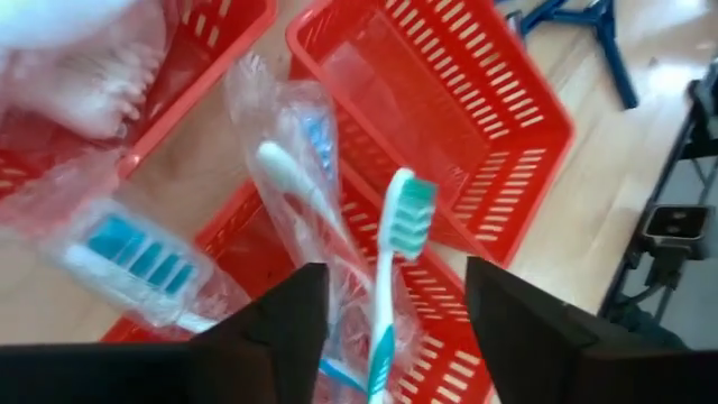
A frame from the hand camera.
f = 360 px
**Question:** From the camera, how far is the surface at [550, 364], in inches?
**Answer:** approximately 2.6 in

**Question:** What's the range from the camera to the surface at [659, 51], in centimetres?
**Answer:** approximately 40.3 cm

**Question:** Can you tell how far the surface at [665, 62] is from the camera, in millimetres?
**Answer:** approximately 409 mm

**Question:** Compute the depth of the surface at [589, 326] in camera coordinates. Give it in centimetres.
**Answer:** approximately 6.5 cm

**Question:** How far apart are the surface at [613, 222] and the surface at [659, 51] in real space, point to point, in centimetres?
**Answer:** approximately 22.3 cm

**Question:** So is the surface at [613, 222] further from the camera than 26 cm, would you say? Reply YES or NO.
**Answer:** YES

